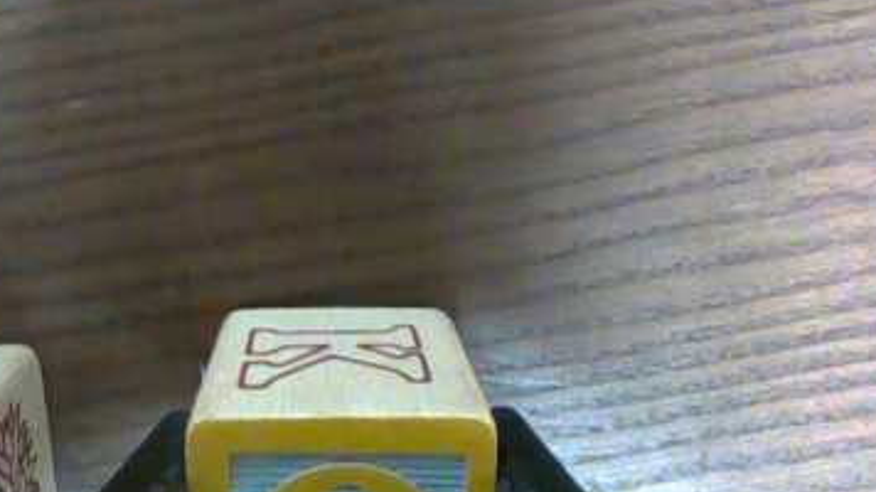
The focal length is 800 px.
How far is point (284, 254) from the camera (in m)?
0.105
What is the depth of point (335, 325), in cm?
9.6
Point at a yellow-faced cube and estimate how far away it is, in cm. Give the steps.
Position in the image: (343, 436)
Opposite edges: (188, 464), (495, 464)
Size in pixels = 495 - 188 = 307 px
Actual size: about 2.9 cm
Depth = focal length * actual size / size in pixels = 800 * 2.9 / 307 = 7.6 cm
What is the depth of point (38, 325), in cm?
10.4
